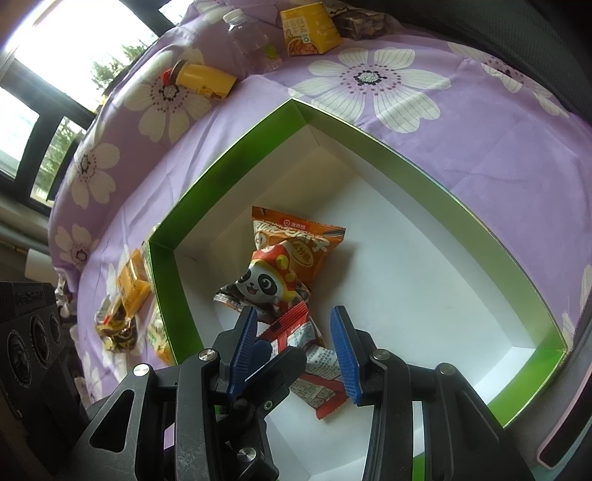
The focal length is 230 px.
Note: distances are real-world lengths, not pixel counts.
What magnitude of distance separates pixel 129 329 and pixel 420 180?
16.26 inches

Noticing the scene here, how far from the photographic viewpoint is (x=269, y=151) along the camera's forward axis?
207 mm

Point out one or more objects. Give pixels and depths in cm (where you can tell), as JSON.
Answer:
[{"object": "yellow snack box", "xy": [310, 25]}, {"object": "clear bottle", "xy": [247, 33]}, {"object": "gold-and-black wrapper", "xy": [119, 325], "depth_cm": 27.4}, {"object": "white floor", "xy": [424, 296], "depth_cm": 14.9}, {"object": "yellow bear bottle", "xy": [203, 79], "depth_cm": 34.2}, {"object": "red packet", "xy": [318, 384], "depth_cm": 14.3}]

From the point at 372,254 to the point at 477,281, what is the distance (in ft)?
0.29

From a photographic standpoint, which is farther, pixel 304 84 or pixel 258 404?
pixel 304 84

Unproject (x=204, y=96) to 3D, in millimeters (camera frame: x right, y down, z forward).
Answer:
(-198, -347, 391)

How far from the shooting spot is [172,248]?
22.7 cm

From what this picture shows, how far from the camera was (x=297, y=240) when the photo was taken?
0.564ft

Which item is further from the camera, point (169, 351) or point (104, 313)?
point (104, 313)

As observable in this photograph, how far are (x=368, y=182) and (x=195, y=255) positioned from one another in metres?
0.21

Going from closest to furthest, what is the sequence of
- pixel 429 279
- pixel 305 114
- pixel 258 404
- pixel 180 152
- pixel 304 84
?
pixel 258 404
pixel 429 279
pixel 305 114
pixel 304 84
pixel 180 152

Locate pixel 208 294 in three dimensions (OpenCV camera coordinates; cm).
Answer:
(-9.4, 4.5, 23.6)

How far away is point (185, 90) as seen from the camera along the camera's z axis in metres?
0.38

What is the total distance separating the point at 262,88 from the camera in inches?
12.66

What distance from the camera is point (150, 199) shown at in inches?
14.82

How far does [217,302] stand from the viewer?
0.23 metres

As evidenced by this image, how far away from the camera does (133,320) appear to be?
299 mm

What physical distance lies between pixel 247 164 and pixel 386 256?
15.2cm
